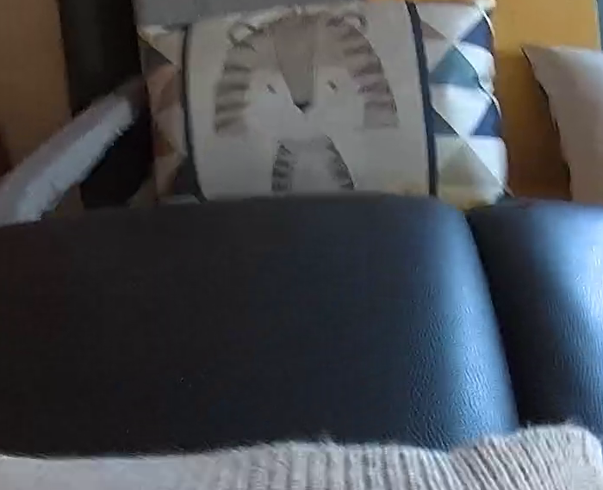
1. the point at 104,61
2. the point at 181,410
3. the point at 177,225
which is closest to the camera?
the point at 181,410

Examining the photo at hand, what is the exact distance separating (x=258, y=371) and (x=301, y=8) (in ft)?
2.155

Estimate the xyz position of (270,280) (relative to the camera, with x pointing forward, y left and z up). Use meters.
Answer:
(0.278, 0.016, -0.018)

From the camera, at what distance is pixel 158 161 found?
775 mm

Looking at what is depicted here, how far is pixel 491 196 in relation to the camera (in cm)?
71.8

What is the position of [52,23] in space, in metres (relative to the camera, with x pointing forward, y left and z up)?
(1.031, 0.511, 0.522)

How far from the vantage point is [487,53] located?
71.1cm

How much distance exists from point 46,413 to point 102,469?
0.084m

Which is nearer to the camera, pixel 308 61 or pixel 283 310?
pixel 283 310

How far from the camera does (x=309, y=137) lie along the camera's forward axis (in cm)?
71.4

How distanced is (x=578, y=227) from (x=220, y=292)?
22.3 centimetres

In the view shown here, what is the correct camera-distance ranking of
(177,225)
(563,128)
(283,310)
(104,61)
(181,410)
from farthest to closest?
(104,61) > (563,128) > (177,225) > (283,310) > (181,410)

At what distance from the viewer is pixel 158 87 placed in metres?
0.757

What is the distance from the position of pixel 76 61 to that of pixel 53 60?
23.5 centimetres

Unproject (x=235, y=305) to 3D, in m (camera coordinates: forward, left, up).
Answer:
(0.262, 0.032, -0.030)

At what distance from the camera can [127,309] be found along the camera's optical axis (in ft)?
0.885

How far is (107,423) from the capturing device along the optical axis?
0.663 feet

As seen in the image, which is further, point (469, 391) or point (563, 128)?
point (563, 128)

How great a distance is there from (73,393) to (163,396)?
45 millimetres

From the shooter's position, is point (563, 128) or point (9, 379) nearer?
point (9, 379)

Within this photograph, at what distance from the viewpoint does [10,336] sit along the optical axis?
10.35 inches

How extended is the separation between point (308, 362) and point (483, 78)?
62.2 cm

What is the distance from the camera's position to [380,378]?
21.3 centimetres
